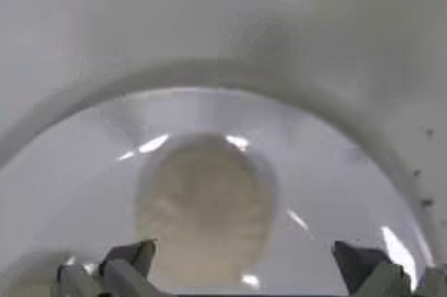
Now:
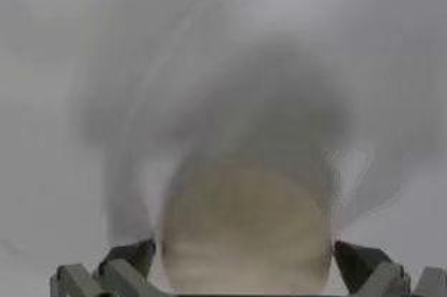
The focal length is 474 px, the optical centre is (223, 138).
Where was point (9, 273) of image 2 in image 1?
out of view
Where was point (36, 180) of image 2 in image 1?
out of view
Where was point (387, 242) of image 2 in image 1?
out of view
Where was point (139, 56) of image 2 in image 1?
out of view
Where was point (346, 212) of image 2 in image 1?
out of view
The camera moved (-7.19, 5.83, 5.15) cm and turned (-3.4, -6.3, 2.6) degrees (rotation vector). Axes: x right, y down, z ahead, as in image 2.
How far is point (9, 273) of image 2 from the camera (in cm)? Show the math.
Same point in image 1: out of view, so can't triangulate
Depth by eye ≈ 24.9 cm
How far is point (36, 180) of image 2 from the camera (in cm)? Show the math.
Same point in image 1: out of view, so can't triangulate
Depth by eye ≈ 24.9 cm
